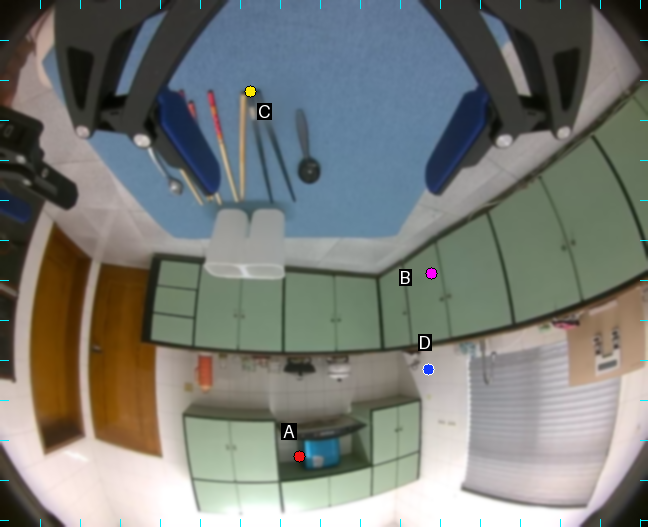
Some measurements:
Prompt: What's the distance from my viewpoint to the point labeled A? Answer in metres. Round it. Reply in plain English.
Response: Relative to the camera, the point labeled A sits at a depth of 2.0 meters.

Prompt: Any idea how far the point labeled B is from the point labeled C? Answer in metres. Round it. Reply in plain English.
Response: Straight-line distance, the point labeled B to the point labeled C: 1.7 meters.

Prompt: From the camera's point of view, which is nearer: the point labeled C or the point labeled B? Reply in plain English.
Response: Of the point labeled B and the point labeled C, the one nearer the lens is the point labeled C.

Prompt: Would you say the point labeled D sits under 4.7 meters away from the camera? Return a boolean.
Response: true

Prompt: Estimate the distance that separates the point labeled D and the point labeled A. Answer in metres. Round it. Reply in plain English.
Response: From the point labeled D to the point labeled A it is 1.6 meters.

